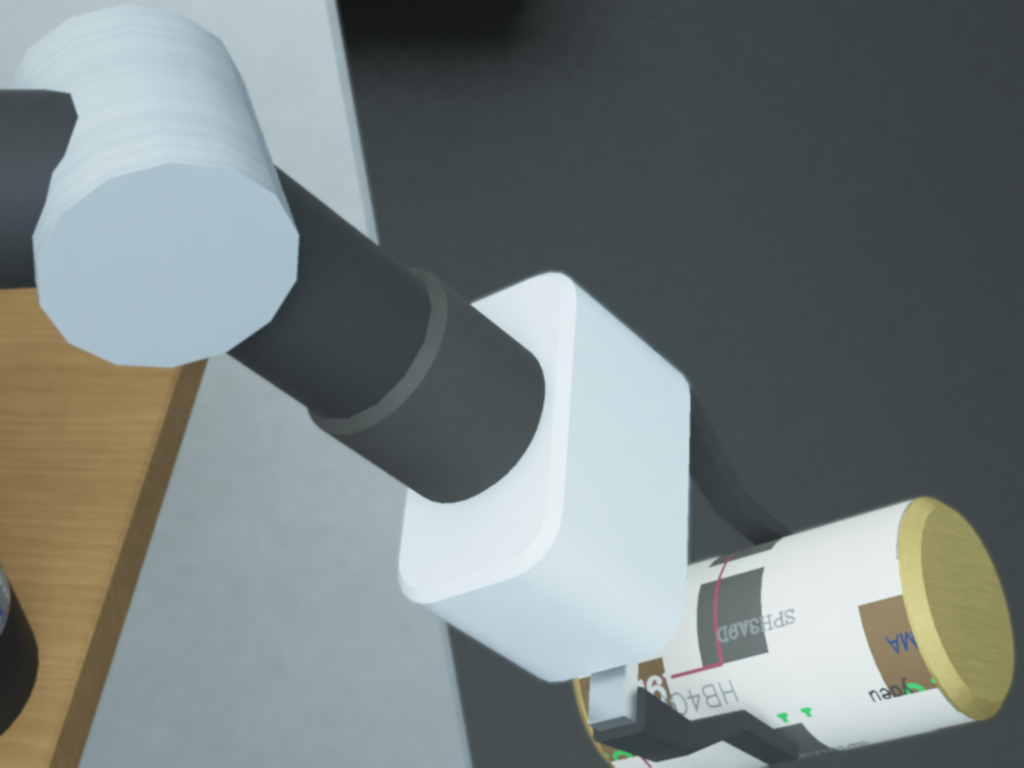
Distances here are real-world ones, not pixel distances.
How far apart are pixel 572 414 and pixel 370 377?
59 millimetres

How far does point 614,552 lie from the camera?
435 mm

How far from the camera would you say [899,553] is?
1.625 ft

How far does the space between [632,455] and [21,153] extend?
17.8 centimetres

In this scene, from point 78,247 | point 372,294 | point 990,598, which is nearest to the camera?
point 78,247

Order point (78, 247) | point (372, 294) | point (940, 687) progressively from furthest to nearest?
point (940, 687)
point (372, 294)
point (78, 247)

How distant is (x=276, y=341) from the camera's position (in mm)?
392

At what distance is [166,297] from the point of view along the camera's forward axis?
36.7cm

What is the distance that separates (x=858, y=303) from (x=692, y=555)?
430 mm

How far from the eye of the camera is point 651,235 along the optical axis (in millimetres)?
2224

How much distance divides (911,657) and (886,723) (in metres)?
0.028

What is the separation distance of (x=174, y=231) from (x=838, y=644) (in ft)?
0.786

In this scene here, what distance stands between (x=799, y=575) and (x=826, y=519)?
139.9 cm

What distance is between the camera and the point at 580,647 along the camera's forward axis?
0.451 m

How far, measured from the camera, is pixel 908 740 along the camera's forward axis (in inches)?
66.69

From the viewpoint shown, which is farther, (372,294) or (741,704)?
(741,704)

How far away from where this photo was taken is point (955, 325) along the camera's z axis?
2.072 metres

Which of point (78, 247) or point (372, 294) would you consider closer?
point (78, 247)

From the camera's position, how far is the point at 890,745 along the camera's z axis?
1.692 m

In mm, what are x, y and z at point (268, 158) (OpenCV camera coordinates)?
(-52, -48, 377)

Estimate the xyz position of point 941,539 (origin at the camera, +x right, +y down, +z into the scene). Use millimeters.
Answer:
(124, 45, 511)

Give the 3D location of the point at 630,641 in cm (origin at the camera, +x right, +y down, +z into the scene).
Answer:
(3.0, 6.5, 44.8)
